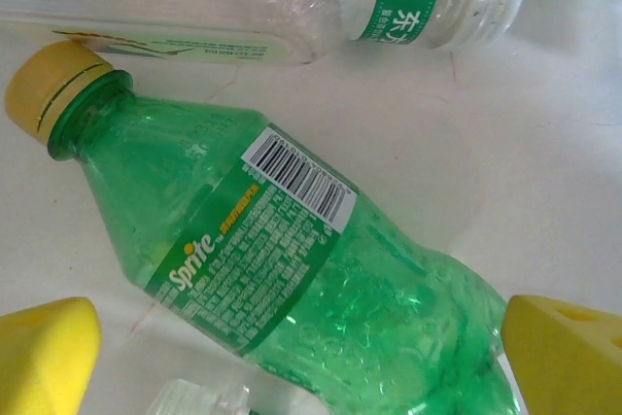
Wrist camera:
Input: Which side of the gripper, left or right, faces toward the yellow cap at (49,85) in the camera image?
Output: left
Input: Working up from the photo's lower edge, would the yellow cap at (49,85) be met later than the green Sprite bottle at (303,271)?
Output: yes
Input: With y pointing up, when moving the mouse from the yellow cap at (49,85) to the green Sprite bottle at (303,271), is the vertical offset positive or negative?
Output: negative
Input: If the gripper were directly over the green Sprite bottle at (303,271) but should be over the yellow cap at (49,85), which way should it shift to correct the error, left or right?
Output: left
